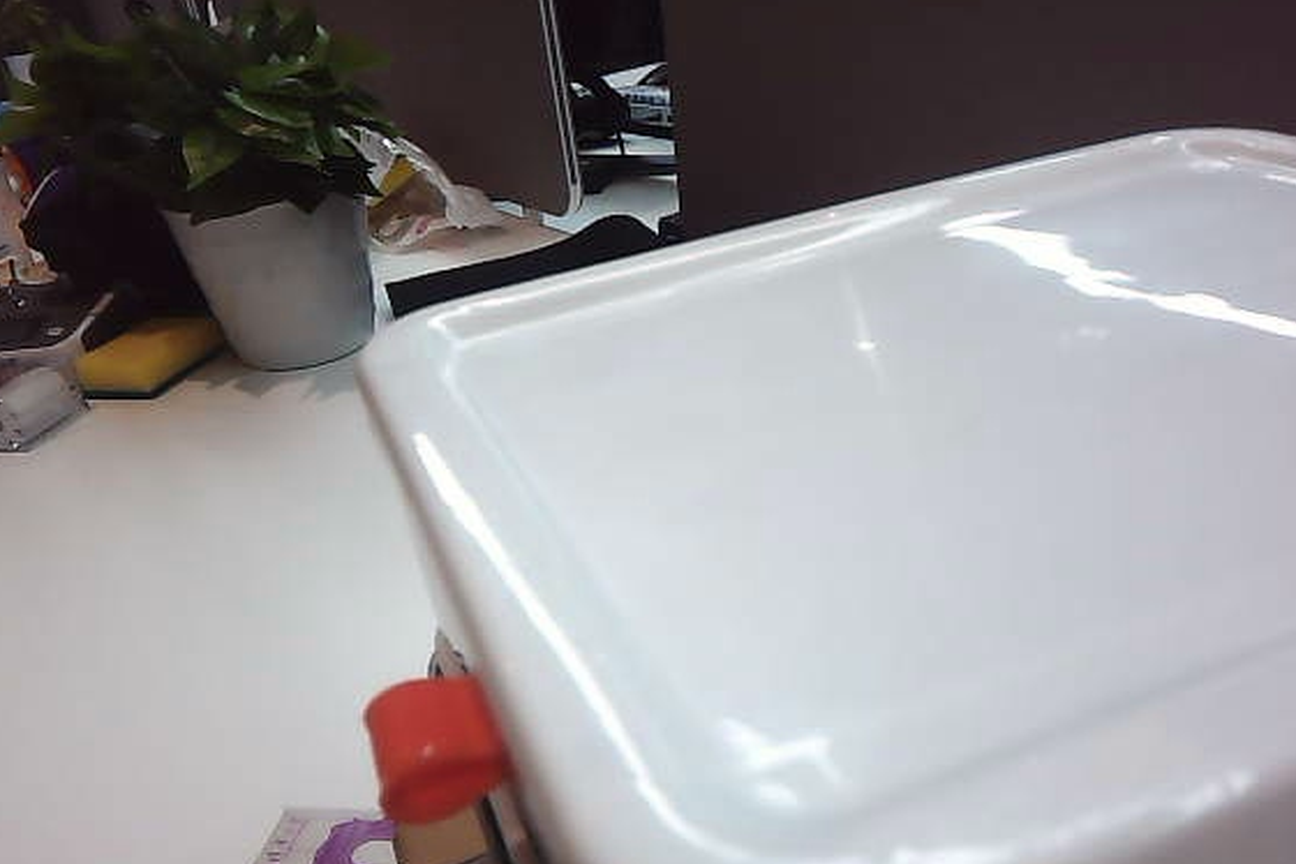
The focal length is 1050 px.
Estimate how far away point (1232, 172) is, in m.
0.18
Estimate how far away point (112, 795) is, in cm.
45.0
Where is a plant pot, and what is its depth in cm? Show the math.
Pixel: (280, 271)
Opposite edges: (205, 293), (368, 277)
Size in pixels = √((368 − 205)² + (293 − 277)²) = 164 px
True size ≈ 12.7 cm
Distance from the camera = focal length × true size ÷ size in pixels = 1050 × 12.7 ÷ 164 = 81.3 cm
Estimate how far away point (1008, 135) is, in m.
0.60
